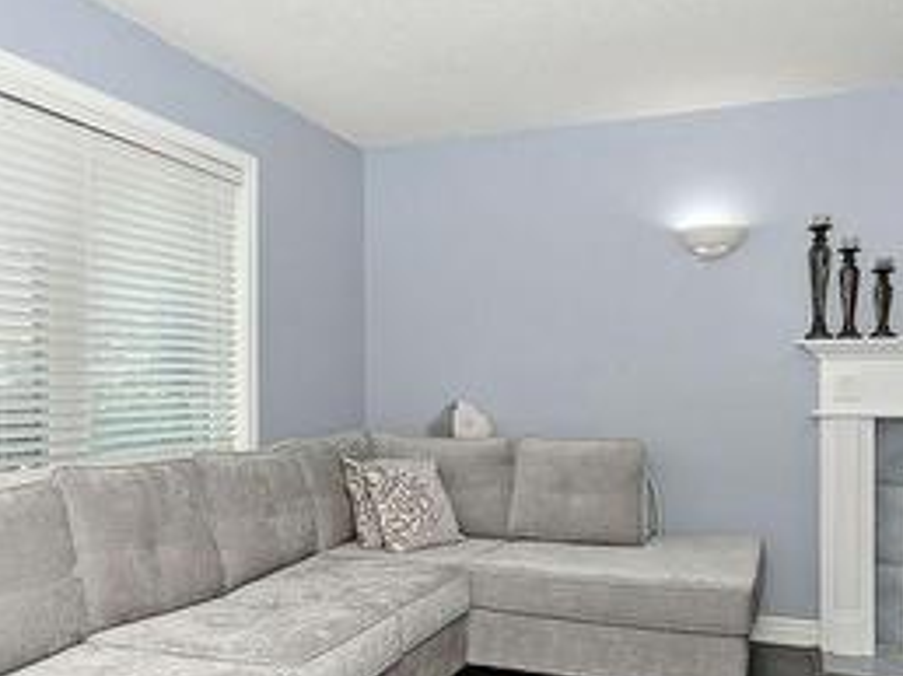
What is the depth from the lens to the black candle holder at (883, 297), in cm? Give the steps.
Edges: (884, 256), (883, 338)
Physical size across the view ≈ 36.6 cm
Size in the image = sqrt((884 - 883)^2 + (338 - 256)^2) = 82 px
Focal length ≈ 830 px
Distance from the camera = focal length * physical size / size in the image = 830 * 36.6 / 82 = 370.5 cm
